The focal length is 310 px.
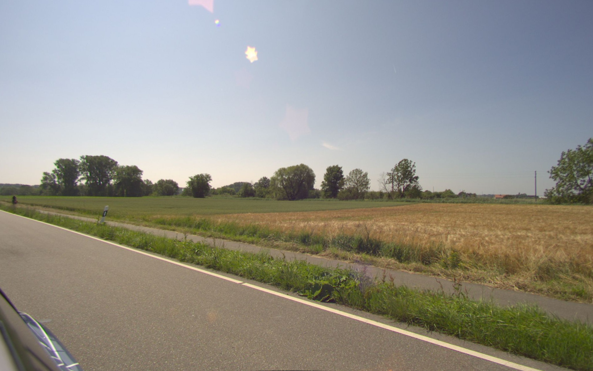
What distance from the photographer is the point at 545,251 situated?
7454 mm

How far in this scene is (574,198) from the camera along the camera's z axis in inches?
2600

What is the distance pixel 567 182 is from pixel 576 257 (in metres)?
78.5

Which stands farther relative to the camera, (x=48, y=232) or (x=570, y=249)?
(x=48, y=232)

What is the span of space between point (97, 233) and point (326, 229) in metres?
8.73

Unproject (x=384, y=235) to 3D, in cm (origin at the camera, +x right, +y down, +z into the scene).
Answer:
(300, 160, 1003)

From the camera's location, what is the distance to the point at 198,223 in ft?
52.7

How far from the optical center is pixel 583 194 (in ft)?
199

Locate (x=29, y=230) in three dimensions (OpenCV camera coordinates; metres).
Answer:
(-11.00, 1.86, 12.91)

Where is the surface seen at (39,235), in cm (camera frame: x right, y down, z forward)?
(-927, 182, 1130)

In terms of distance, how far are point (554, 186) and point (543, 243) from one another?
261 ft

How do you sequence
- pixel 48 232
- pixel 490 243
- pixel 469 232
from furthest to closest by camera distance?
pixel 48 232 → pixel 469 232 → pixel 490 243

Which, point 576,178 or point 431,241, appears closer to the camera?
point 431,241

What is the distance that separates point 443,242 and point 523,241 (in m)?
2.89

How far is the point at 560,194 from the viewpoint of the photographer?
220 ft

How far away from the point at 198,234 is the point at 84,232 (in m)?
4.39

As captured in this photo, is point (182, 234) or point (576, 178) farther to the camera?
point (576, 178)

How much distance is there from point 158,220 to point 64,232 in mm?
6201

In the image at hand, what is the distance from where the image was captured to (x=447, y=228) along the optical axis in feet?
40.9

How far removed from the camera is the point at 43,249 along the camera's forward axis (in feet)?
27.3

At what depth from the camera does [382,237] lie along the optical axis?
9.76 m

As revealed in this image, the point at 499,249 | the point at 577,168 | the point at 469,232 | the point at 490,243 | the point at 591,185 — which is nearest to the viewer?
the point at 499,249

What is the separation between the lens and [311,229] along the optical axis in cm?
1203
